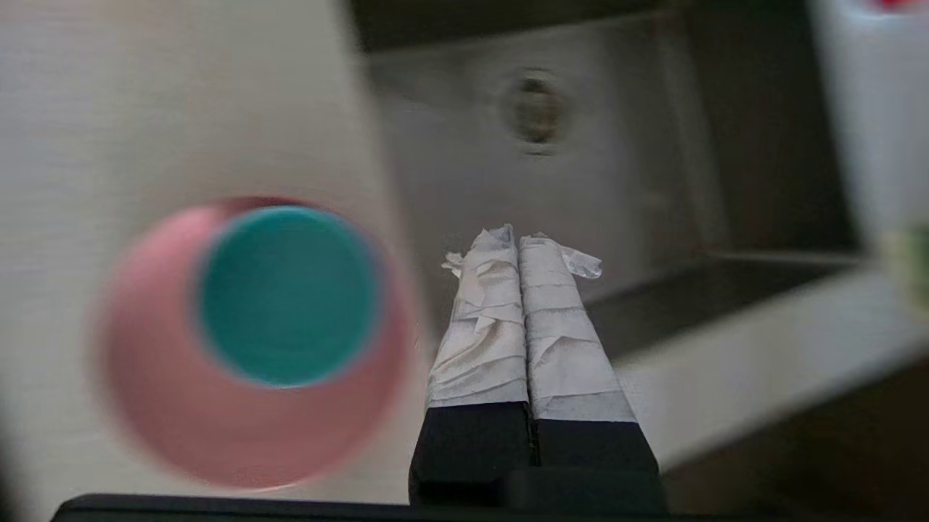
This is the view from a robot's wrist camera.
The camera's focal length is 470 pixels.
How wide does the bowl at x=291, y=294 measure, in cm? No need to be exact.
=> 11 cm
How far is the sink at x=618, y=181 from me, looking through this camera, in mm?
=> 676 mm
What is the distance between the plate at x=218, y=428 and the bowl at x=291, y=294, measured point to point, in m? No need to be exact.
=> 0.10 m
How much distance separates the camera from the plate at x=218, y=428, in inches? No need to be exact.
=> 12 in
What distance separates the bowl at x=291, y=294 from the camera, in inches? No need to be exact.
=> 12 in
